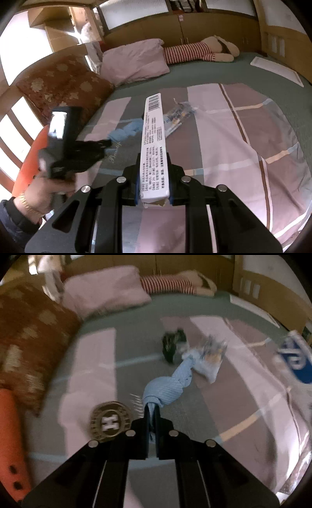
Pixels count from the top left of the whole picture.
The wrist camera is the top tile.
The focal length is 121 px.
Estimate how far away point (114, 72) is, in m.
0.723
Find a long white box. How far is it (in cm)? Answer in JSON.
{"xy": [154, 140], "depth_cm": 10.4}
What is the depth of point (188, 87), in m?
0.503
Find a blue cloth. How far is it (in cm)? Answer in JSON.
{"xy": [127, 130], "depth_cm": 29.6}
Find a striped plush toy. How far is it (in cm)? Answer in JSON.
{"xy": [191, 50], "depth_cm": 75.8}
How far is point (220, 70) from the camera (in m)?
0.566
